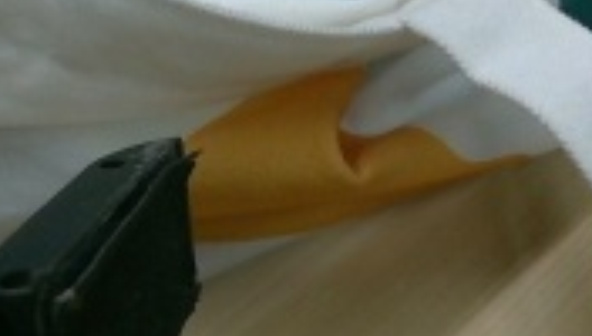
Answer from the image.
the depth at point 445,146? ~16.3 centimetres
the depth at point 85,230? ~7.7 centimetres
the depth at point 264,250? ~20.6 centimetres
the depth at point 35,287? ~6.8 centimetres
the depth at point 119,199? ~8.3 centimetres
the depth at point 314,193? ~15.2 centimetres
